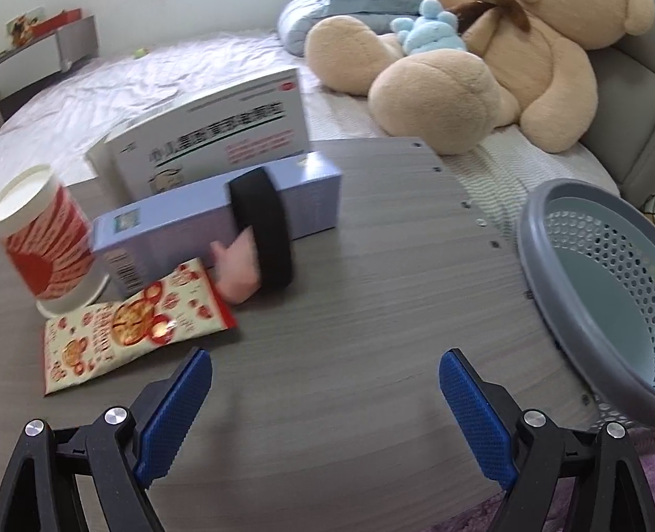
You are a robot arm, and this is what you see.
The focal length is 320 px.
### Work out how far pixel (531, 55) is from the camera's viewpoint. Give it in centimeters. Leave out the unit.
55.6

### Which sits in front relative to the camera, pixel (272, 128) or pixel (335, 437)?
pixel (335, 437)

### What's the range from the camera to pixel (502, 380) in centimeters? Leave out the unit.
15.2

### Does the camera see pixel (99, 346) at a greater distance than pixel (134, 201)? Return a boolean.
false

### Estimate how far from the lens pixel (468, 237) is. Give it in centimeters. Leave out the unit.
22.3

